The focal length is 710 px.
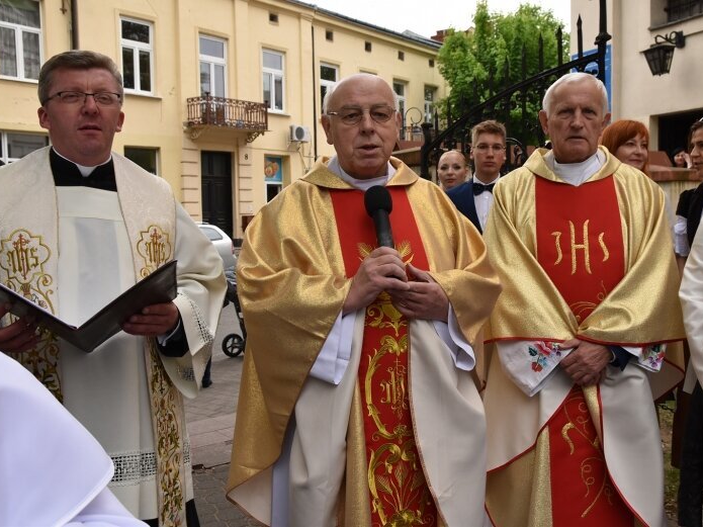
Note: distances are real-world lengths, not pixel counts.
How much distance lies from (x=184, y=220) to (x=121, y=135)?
673 inches

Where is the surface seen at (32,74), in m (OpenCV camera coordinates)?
(-7.55, -4.48, 16.75)

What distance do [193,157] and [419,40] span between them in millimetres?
11297

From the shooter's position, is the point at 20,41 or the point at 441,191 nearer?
the point at 441,191

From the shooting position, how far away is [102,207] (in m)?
2.44

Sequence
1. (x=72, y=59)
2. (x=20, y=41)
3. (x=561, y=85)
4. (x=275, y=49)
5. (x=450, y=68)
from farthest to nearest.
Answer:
(x=450, y=68), (x=275, y=49), (x=20, y=41), (x=561, y=85), (x=72, y=59)

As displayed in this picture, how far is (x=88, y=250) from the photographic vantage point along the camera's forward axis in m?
2.38

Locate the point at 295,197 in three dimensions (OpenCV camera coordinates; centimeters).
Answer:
(-21, -25, 266)

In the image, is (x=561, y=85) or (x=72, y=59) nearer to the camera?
(x=72, y=59)

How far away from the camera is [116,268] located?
239 centimetres

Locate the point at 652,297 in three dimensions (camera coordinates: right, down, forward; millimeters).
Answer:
(1158, 132, 2720)

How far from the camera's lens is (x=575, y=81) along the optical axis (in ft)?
9.46

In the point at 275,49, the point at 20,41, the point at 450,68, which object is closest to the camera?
the point at 20,41

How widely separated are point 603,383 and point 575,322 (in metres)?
0.26

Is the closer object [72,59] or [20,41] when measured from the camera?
[72,59]

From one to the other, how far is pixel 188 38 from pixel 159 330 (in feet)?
61.2

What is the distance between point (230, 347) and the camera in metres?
8.33

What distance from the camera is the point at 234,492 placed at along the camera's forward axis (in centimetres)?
257

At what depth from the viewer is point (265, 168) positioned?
72.0 ft

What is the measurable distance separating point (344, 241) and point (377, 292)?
1.16ft

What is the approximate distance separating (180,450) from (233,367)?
535 cm

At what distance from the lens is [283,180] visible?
2265 cm

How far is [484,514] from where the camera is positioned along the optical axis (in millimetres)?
2507
